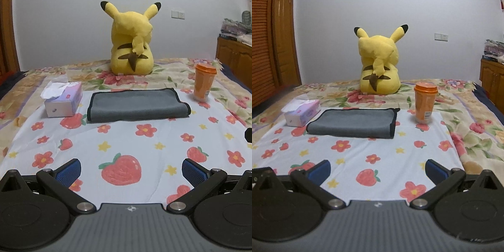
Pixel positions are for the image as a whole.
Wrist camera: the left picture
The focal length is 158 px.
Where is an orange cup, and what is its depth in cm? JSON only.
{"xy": [204, 82], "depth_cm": 50.2}
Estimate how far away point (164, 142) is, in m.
0.36
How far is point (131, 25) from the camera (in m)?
0.65
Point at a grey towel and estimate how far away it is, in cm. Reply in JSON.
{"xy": [138, 104], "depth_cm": 48.4}
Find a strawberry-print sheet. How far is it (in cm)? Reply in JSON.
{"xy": [131, 144], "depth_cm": 35.7}
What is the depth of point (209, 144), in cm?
35.8
